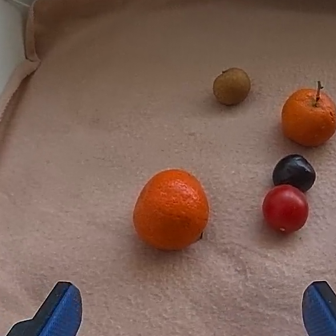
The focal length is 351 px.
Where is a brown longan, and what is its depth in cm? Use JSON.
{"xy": [232, 86], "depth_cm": 23.0}
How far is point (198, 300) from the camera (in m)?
0.17
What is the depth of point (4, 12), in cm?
23.6
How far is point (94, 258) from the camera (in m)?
0.18
